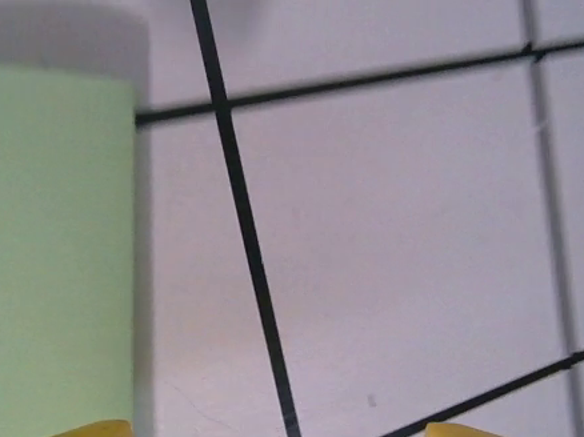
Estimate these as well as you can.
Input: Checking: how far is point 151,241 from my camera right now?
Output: 123 millimetres.
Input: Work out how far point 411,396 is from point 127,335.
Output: 83 millimetres.
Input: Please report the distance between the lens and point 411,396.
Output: 152 millimetres.
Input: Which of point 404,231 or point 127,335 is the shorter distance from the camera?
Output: Point 127,335.
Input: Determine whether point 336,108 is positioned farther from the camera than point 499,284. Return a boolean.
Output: False
